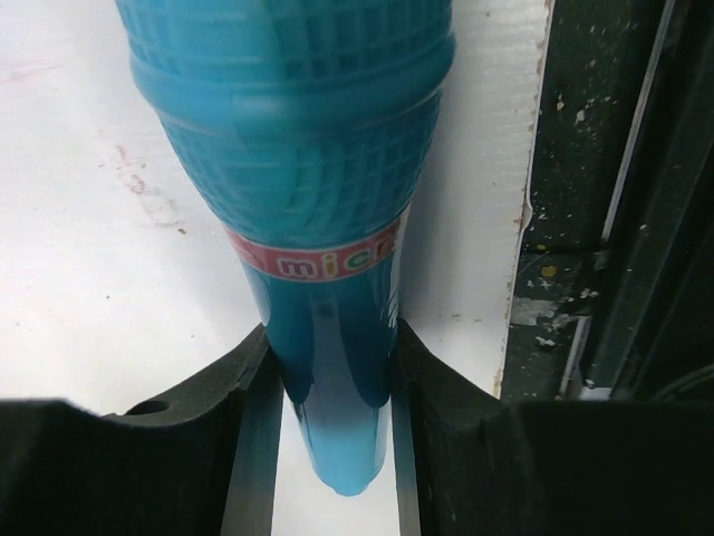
**What's the z-distance of pixel column 305, row 212 from the camera?
(1) 6.9 cm
(2) 11.6 cm**
1

**Identify whichever of pixel column 314, row 202 and pixel column 315, row 434 lies farther from the camera.
(1) pixel column 315, row 434
(2) pixel column 314, row 202**
1

**Find the distance between pixel column 436, row 403 and the camera.
(1) 10.8 cm
(2) 7.6 cm**
2

**How far from pixel column 432, row 308 is pixel column 227, row 92?
(1) 26.2 cm
(2) 10.6 cm
(3) 16.6 cm**
2

**I need to know which of pixel column 345, row 508 and pixel column 432, row 308 is farther from the camera.
(1) pixel column 345, row 508
(2) pixel column 432, row 308**
1

